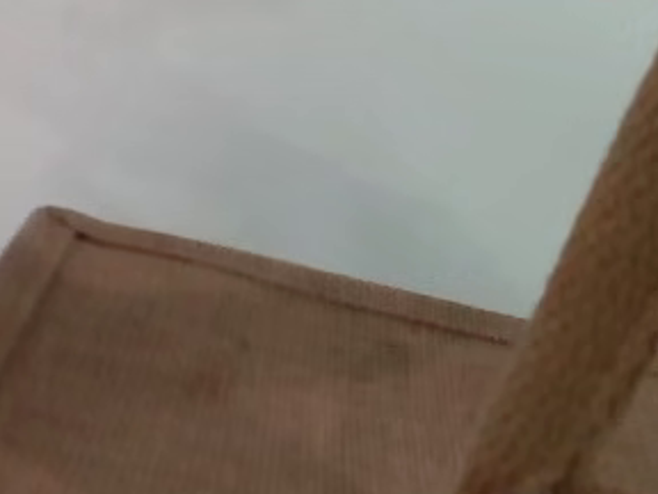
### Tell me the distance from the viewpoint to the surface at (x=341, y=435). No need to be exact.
Around 14 in

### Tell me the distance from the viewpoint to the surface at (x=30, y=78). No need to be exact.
Around 20 in

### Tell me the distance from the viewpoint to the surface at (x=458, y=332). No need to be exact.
Around 15 in

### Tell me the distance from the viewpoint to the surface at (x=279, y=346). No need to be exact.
Around 15 in

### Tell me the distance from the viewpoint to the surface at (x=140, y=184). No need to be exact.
Around 18 in

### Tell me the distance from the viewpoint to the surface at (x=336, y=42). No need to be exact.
Around 22 in

